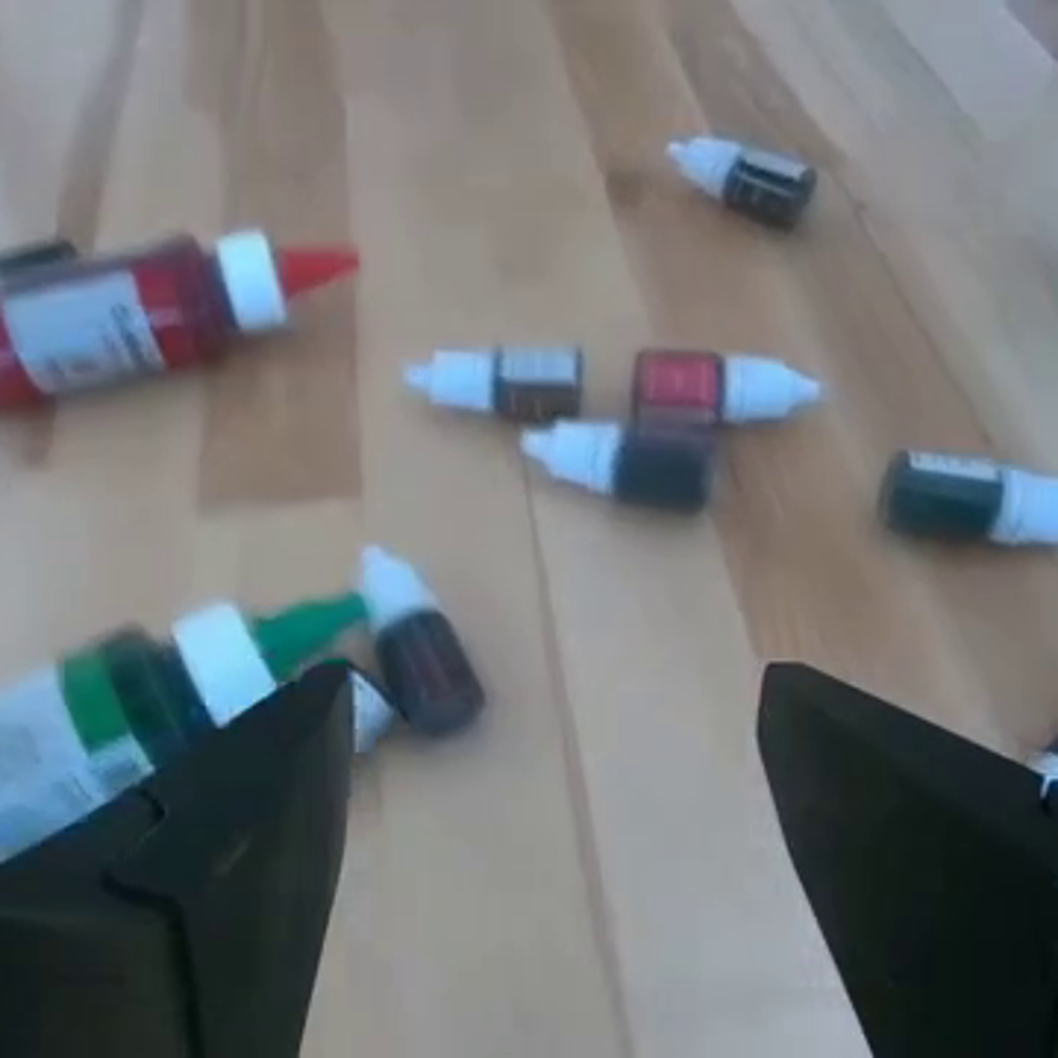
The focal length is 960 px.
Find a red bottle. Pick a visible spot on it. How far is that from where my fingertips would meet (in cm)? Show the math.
Where the fingertips would meet: at (560, 697), depth ≈ 10.9 cm
Red bottle: at (63, 324), depth ≈ 26.4 cm
Ahead = object depth - fingertip depth = 26.4 - 10.9 = 15.5 cm
Right of the fingertips ≈ -12.3 cm
Down from the fingertips ≈ -7.7 cm
Distance = sqrt(ahead^2 + right^2 + down^2) = sqrt(15.5^2 + (-12.3)^2 + (-7.7)^2) = 21.2 cm
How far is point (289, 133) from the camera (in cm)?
36.2
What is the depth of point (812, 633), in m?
0.221
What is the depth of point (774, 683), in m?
0.103
